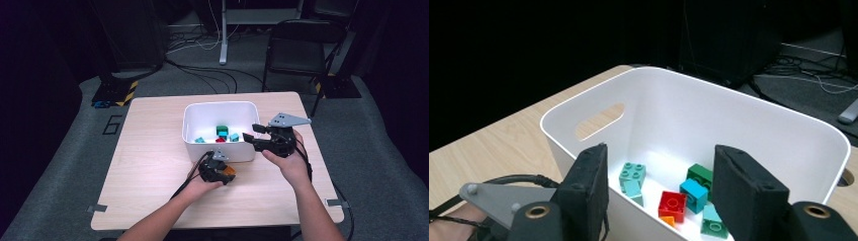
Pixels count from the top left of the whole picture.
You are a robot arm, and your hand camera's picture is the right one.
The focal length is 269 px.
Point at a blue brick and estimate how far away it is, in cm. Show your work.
Location: (694, 196)
Edge pixels: (687, 203), (701, 185)
Span in pixels = sqrt((701 - 687)**2 + (203 - 185)**2) = 23 px
Physical span ~ 3.1 cm
Depth = focal length * physical span / span in pixels = 269 * 3.1 / 23 = 36.3 cm
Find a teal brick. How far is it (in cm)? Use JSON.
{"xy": [633, 176], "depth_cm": 37.8}
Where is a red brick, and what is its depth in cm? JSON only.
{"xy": [672, 205], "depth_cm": 33.2}
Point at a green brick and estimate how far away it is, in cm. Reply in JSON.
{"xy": [700, 173], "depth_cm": 35.7}
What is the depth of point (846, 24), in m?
1.797
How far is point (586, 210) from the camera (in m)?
0.070
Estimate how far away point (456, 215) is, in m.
0.220
